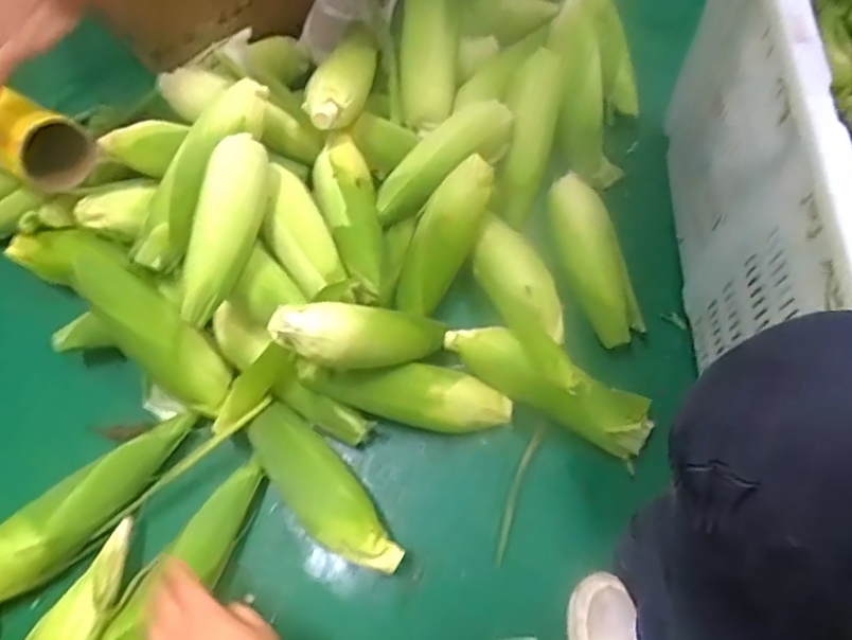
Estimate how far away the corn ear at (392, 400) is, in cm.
67.2
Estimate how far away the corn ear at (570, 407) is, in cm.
66.0
